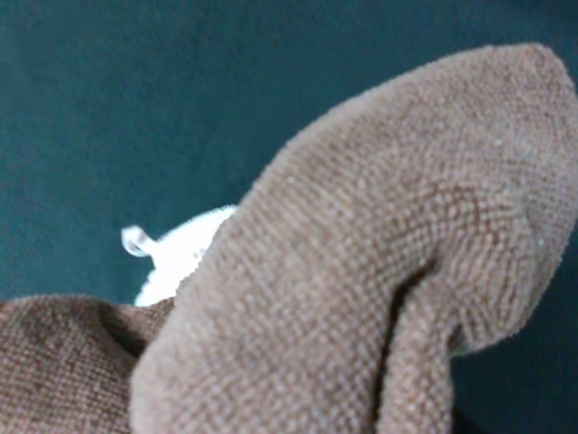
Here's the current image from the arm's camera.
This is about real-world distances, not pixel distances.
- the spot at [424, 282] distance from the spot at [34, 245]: 11.8 inches
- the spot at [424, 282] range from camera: 3.4 inches
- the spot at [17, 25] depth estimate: 12.9 inches
